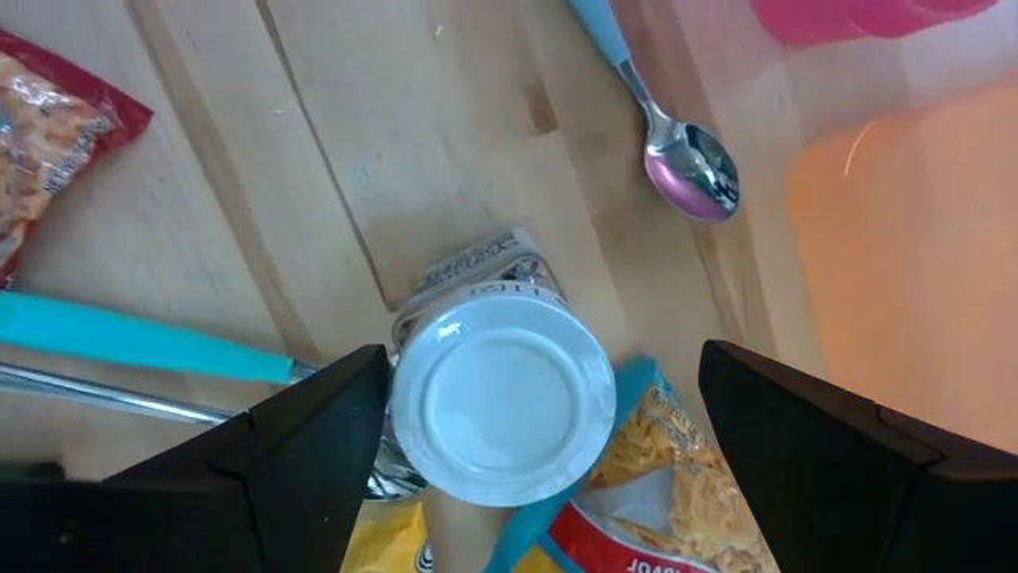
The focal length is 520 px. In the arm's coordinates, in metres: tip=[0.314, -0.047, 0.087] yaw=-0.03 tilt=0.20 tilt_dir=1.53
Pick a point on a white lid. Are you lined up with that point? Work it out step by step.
White lid: at (501, 397)
Going straight down, the gripper lands at: (556, 371)
Gap right in the picture ~ -0.011 m
Gap up in the picture ~ -0.002 m
Picture right, in the arm's axes = (cos(yaw), sin(yaw)) = (cos(-0.03), sin(-0.03)) = (1.000, -0.030)
Picture up, in the arm's axes = (-sin(yaw), cos(yaw)) = (0.030, 1.000)
Move = gap right * picture right + gap up * picture up = -0.011 * (1.000, -0.030) + (-0.002) * (0.030, 1.000) = (-0.011, -0.002) m
Target = tip + move = (0.314, -0.047) + (-0.011, -0.002) = (0.303, -0.049) m
Distance to move = sqrt((-0.011)**2 + (-0.002)**2) = 0.011 m
Lined up (within 0.02 m)? 0.011 < 0.02, so yes
